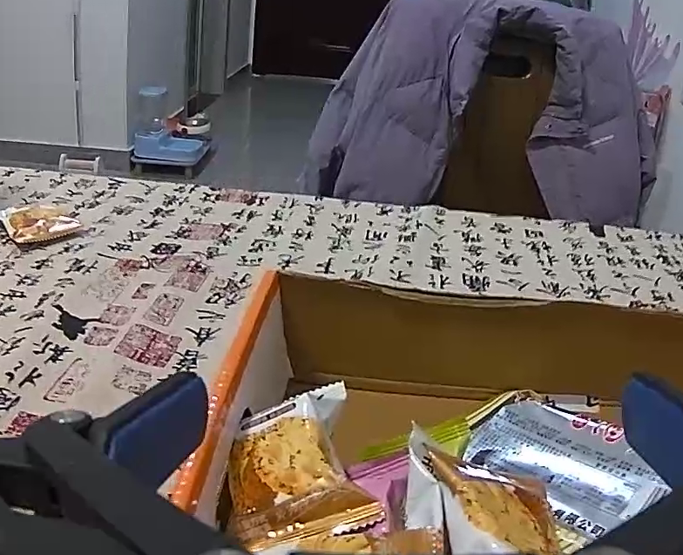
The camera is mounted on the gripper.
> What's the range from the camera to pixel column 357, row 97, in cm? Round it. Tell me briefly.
Around 112 centimeters.
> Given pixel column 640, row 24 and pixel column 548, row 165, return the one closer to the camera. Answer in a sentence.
The closer one is pixel column 548, row 165.
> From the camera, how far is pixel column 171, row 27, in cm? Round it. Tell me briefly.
About 298 centimeters.
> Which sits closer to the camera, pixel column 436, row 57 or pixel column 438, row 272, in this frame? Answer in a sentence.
I'd say pixel column 438, row 272.
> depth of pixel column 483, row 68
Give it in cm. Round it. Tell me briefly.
Roughly 110 centimeters from the viewpoint.
